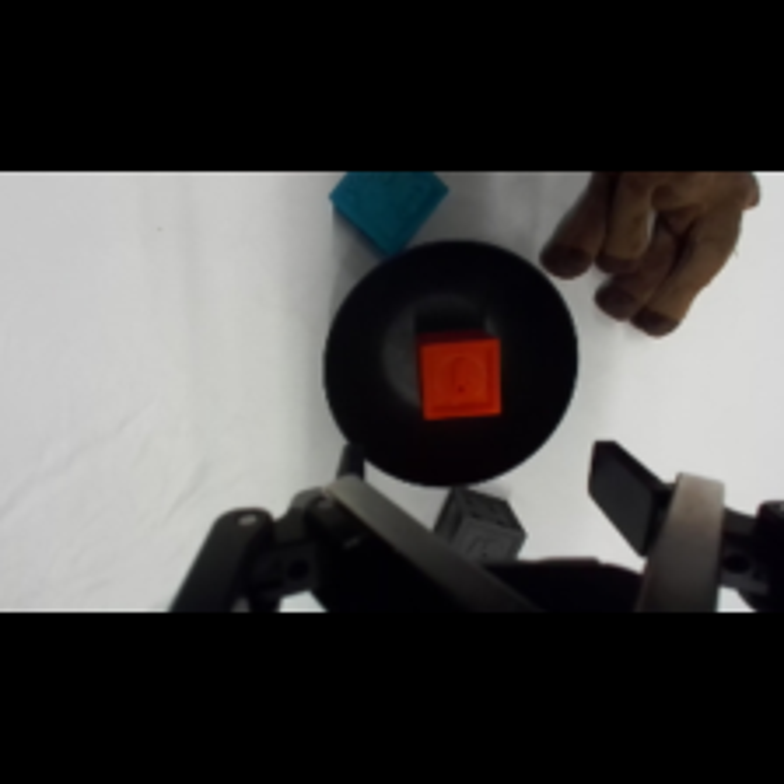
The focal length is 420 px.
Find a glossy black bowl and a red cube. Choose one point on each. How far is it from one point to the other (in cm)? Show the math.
Glossy black bowl: pixel (358, 390), depth ~ 33.2 cm
Red cube: pixel (460, 379), depth ~ 30.6 cm
Difference across the image ~ 7.6 cm
Depth difference = 33.2 - 30.6 = 2.6 cm
Straight-line distance = sqrt(difference across the image**2 + depth difference**2) = sqrt(7.6**2 + 2.6**2) = 8.0 cm
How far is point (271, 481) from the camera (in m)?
0.37
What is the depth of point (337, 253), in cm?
32.7
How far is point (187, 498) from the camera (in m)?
0.37
